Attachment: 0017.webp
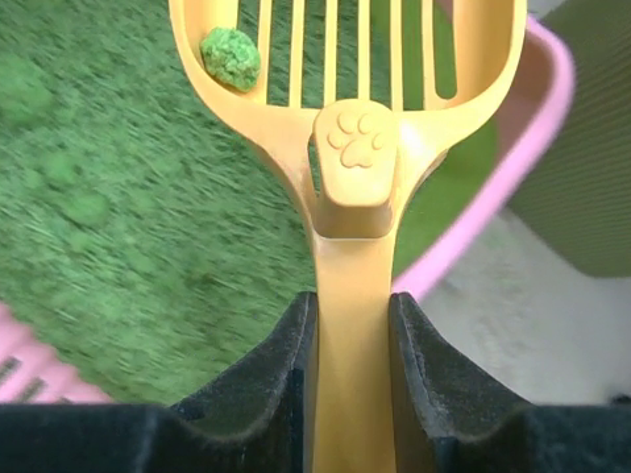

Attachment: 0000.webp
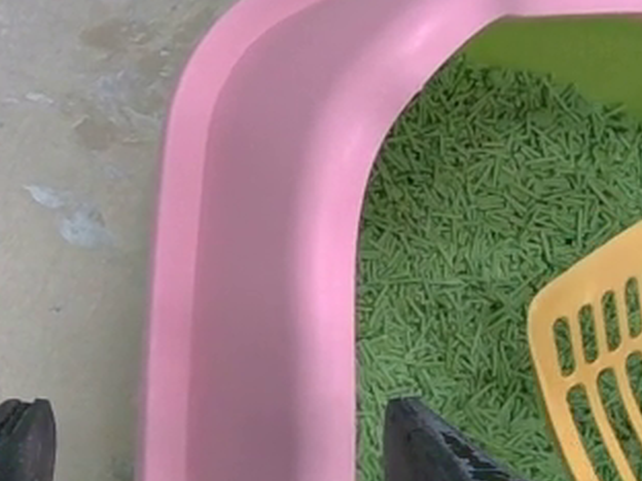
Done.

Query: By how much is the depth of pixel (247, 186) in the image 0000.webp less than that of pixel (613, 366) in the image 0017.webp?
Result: 23.4 centimeters
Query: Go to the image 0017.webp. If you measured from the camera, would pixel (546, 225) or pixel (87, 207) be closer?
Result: pixel (87, 207)
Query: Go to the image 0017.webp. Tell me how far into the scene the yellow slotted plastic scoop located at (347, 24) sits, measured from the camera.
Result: 19.2 centimeters
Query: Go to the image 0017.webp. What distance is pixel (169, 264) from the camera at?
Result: 31.1 centimeters
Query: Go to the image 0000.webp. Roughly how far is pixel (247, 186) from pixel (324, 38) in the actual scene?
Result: 4.2 centimeters
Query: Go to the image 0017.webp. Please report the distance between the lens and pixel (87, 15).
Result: 30.8 centimeters
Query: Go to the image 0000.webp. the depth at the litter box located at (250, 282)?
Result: 22.1 centimeters
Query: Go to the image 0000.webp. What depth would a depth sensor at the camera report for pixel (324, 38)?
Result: 22.0 centimeters
